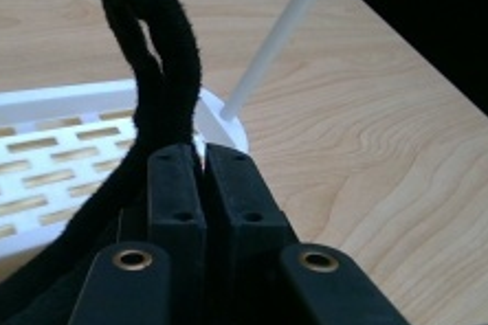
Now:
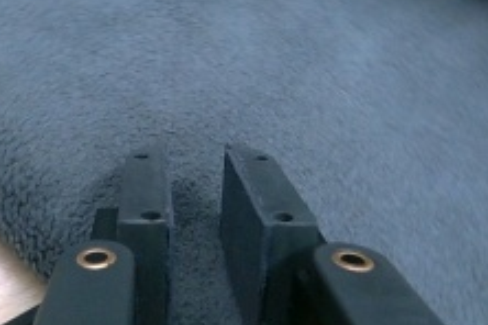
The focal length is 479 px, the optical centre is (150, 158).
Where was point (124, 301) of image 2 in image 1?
on the gripper
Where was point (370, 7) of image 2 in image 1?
out of view
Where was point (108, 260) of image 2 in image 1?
on the gripper
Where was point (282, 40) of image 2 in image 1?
out of view
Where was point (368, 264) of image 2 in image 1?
on the gripper
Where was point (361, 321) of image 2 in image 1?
on the gripper
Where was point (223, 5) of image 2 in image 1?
out of view
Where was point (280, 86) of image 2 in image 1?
out of view
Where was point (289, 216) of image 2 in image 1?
on the gripper
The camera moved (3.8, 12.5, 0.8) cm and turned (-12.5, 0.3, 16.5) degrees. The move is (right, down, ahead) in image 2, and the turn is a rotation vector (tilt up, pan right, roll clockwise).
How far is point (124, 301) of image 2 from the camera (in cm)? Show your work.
Same point in image 1: it moves with the camera, so can't triangulate
Depth by eye ≈ 6.1 cm
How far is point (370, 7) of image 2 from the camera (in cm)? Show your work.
Same point in image 1: out of view, so can't triangulate
Depth by eye ≈ 19.6 cm
